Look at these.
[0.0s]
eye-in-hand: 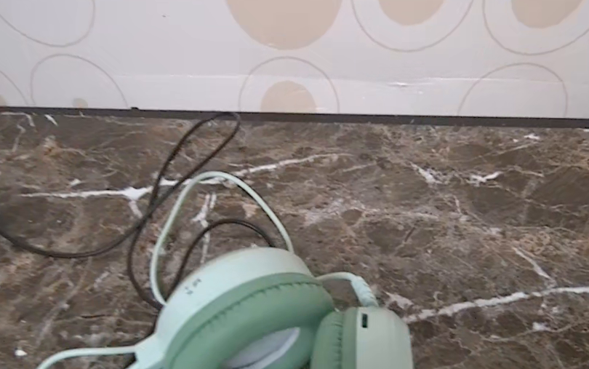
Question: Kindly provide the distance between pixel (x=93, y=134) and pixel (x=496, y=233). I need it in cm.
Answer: 37.5 centimeters

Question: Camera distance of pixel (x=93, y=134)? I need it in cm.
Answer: 48.7 centimeters

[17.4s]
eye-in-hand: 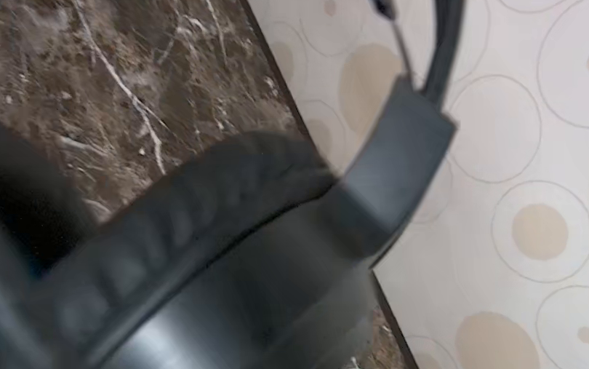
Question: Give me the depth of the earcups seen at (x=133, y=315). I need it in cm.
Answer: 8.7 centimeters

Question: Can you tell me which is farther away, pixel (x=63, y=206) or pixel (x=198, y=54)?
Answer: pixel (x=198, y=54)

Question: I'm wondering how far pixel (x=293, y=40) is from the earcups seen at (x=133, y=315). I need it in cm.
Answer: 64.4 centimeters

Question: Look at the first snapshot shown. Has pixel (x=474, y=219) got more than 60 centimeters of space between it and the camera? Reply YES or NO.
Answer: NO

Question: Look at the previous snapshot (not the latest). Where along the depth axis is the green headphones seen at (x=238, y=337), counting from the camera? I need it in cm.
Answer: 23.5 centimeters

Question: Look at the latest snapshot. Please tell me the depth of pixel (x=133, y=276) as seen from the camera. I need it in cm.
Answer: 9.0 centimeters

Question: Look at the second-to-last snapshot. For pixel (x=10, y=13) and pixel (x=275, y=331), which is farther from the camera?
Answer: pixel (x=10, y=13)

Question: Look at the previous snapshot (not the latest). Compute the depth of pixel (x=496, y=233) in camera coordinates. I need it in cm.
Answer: 37.8 centimeters

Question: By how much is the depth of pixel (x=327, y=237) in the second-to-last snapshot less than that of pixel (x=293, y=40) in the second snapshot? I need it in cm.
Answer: 31.3 centimeters

